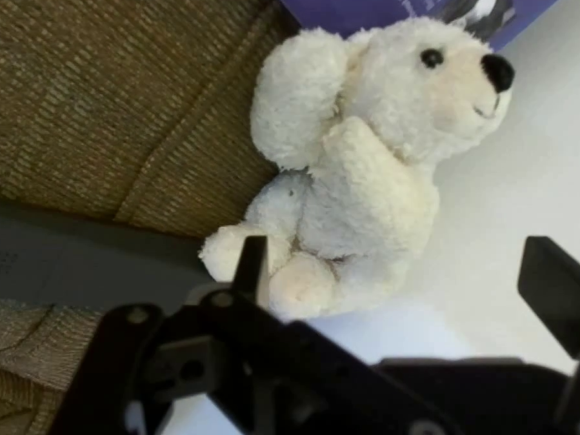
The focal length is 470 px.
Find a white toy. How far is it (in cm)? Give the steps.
Pixel: (370, 189)
Edge pixels: (253, 102), (436, 214)
Apparent span = sqrt((436 - 253)^2 + (214 - 102)^2) = 215 px
Real span ≈ 9.7 cm
Depth = focal length * real span / apparent span = 470 * 9.7 / 215 = 21.2 cm
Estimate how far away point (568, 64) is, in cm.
31.8
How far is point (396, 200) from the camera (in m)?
0.202
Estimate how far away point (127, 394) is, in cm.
8.5
